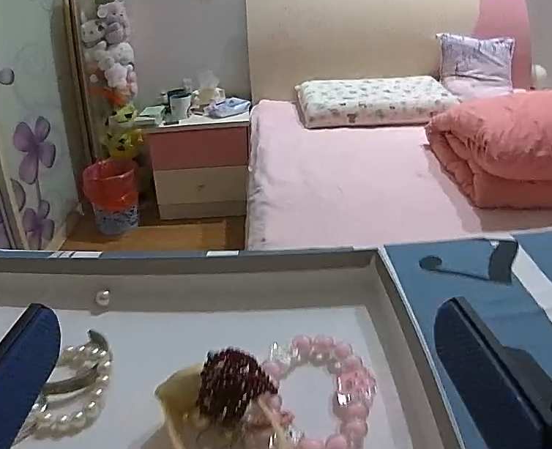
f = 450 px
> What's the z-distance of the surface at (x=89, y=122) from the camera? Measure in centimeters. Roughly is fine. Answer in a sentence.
The depth is 211 centimetres.
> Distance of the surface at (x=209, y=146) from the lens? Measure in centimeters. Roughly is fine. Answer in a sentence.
The depth is 189 centimetres.
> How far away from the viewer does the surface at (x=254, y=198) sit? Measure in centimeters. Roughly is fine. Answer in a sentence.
That's 125 centimetres.
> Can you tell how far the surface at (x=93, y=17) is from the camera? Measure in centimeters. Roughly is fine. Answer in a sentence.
The depth is 177 centimetres.
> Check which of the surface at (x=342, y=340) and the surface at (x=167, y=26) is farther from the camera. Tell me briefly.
Probably the surface at (x=167, y=26).
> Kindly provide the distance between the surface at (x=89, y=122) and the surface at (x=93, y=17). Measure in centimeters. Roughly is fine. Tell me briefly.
Around 55 centimetres.
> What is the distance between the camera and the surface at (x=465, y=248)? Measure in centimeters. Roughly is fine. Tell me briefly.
Looks like 38 centimetres.
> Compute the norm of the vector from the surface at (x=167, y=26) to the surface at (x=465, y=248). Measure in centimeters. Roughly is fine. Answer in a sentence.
The distance is about 197 centimetres.
